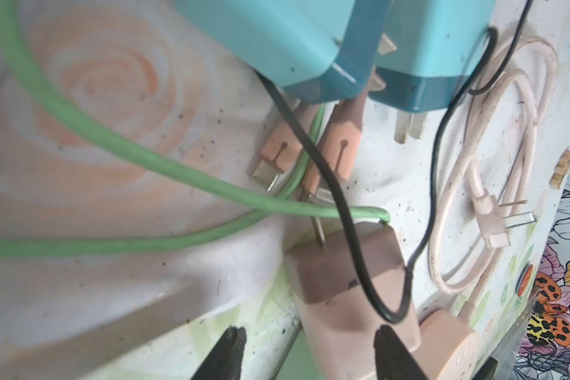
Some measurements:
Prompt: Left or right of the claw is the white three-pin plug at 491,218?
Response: right

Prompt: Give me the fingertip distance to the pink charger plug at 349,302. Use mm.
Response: 20 mm

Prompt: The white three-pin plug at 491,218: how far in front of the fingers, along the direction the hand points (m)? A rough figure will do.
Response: 0.11 m

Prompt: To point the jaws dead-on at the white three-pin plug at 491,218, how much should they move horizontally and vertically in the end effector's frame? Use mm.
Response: right: 131 mm, down: 26 mm

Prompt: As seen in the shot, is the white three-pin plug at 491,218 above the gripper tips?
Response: yes

